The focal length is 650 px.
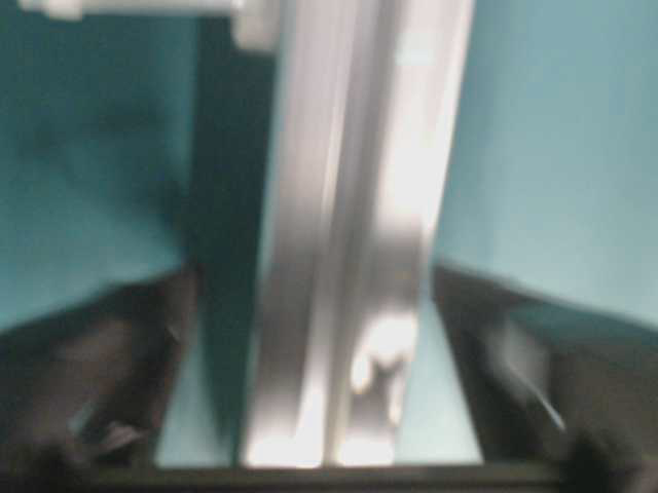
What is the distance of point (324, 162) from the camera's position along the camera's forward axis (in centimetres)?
12.2

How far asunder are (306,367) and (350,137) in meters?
0.047

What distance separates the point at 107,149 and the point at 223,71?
0.036 metres

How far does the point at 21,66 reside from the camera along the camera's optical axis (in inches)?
6.44

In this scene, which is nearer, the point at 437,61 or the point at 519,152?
the point at 437,61

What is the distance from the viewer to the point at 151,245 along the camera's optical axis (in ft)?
0.578

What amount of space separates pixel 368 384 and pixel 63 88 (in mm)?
106

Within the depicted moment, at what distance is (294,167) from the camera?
122 mm

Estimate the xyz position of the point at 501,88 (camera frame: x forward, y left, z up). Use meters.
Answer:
(0.169, -0.048, 0.040)

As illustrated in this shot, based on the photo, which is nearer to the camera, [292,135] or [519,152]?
[292,135]

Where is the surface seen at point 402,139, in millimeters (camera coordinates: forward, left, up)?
(121, -16, 19)

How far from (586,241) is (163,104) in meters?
0.120

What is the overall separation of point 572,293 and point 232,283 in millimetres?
95

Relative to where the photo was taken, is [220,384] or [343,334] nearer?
[343,334]

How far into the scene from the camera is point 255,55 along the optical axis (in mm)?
165

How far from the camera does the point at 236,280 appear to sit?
7.05 inches

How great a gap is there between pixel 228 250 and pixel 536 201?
8.4cm

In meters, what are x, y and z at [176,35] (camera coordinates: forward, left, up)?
(0.163, 0.035, 0.052)

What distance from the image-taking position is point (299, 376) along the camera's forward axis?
0.435 ft

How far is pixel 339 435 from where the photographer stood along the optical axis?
0.138m

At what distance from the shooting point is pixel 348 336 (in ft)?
0.432
